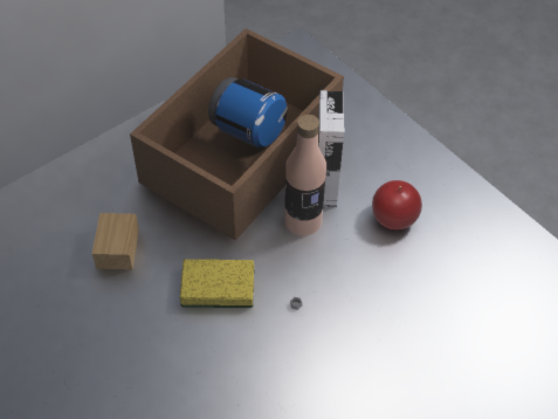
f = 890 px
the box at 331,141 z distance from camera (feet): 4.3
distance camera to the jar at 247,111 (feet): 4.4
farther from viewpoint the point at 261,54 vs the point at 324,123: point at 261,54
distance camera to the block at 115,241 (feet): 4.4
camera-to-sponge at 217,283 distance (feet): 4.3
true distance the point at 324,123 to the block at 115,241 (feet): 1.2
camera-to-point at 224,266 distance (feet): 4.4
